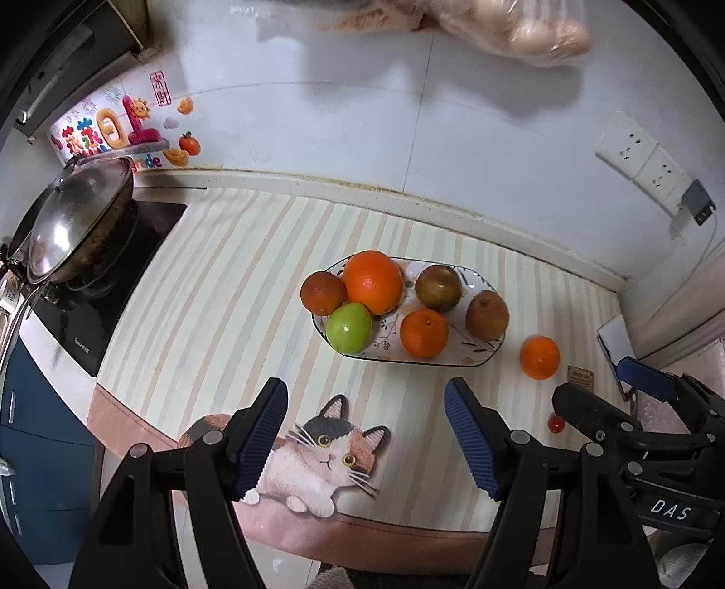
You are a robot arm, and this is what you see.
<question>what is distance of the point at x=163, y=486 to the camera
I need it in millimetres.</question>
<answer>58</answer>
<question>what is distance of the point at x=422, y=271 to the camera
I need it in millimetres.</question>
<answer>417</answer>
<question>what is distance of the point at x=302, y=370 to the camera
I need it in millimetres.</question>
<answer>361</answer>
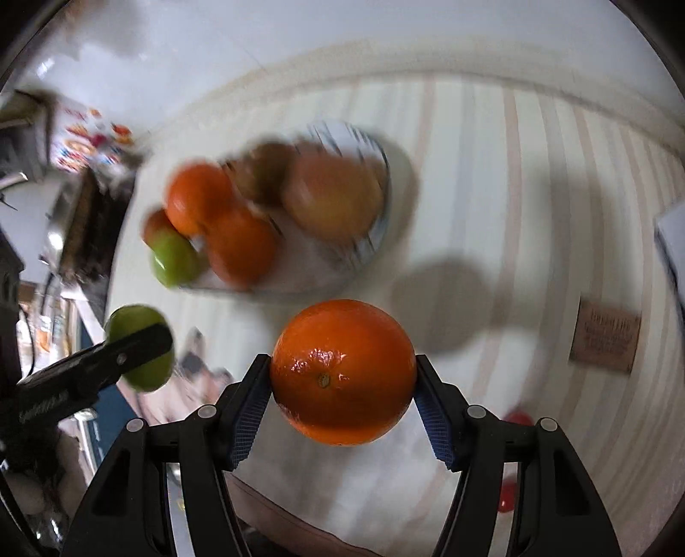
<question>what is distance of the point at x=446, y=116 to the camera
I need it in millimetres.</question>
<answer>194</answer>
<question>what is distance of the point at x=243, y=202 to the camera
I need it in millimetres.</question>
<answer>257</answer>
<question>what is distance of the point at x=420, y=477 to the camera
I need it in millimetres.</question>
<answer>163</answer>
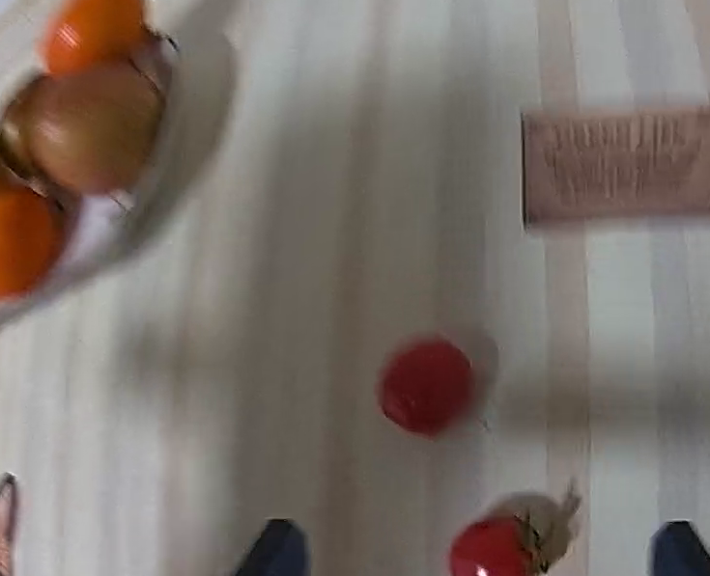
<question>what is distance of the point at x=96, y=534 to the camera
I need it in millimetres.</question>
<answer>252</answer>
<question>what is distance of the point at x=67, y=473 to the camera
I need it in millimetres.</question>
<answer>272</answer>
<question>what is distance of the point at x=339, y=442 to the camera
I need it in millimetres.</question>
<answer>208</answer>
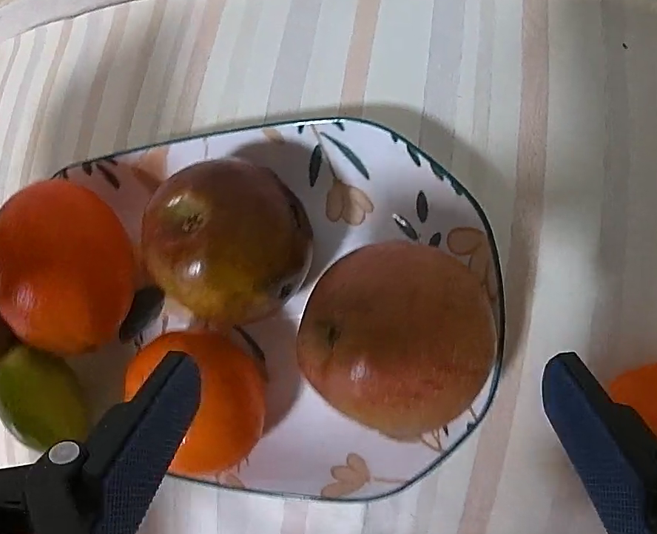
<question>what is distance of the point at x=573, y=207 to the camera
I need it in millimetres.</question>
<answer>178</answer>
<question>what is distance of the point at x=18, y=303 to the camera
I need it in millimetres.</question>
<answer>172</answer>
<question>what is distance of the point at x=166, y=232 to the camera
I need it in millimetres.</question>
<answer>159</answer>
